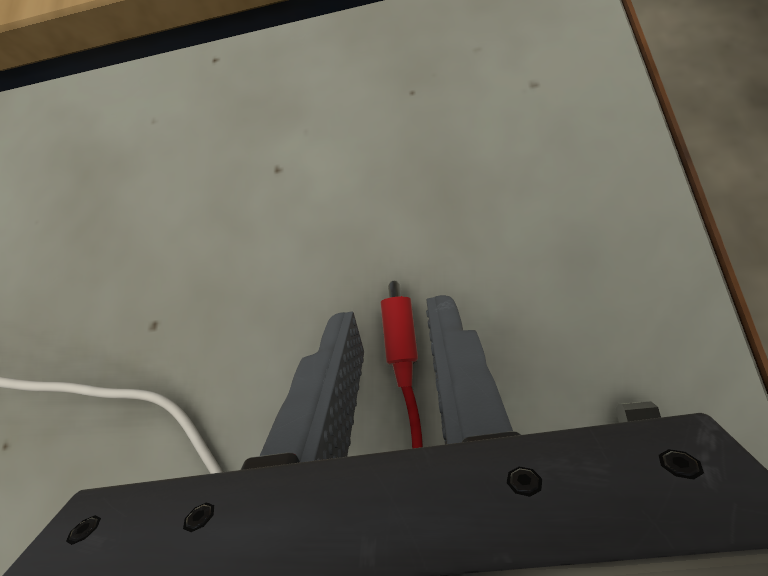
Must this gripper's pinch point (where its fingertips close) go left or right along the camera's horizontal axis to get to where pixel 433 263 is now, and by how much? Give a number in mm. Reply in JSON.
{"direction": "right", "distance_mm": 20}

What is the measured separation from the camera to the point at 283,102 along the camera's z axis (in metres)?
0.221

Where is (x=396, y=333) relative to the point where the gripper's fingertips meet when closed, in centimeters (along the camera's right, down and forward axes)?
(0.1, 0.4, 0.8)

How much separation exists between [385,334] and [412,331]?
1.2 centimetres

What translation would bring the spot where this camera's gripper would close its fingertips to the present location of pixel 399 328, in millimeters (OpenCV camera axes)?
(2, 2, 9)

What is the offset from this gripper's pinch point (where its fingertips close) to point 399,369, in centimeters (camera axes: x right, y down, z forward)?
(0.2, 1.9, 0.7)

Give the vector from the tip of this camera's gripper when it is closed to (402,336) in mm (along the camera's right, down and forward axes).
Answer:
(4, 5, 8)

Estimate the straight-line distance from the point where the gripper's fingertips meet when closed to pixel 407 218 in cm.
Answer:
6.3

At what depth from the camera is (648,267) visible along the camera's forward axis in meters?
0.164

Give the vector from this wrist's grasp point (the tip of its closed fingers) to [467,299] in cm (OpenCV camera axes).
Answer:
(3.4, -1.0, 2.1)

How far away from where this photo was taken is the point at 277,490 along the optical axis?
6.1 cm

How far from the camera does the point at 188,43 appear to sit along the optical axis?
13.30 inches

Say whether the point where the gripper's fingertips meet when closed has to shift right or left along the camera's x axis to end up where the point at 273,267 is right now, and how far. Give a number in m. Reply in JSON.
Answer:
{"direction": "left", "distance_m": 0.061}

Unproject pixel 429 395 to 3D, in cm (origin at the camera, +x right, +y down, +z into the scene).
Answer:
(2.0, 4.7, 16.5)

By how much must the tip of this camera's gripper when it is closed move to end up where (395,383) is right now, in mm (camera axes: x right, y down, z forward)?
(1, 28, 17)

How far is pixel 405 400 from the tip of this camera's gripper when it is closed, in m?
0.033

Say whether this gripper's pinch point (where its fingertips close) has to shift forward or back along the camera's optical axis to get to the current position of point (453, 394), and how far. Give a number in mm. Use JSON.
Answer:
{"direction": "back", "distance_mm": 59}

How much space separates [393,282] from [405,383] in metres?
0.045

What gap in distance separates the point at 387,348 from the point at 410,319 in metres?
0.016

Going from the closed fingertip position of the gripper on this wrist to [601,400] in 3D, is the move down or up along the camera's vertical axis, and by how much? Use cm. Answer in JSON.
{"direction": "down", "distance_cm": 3.1}
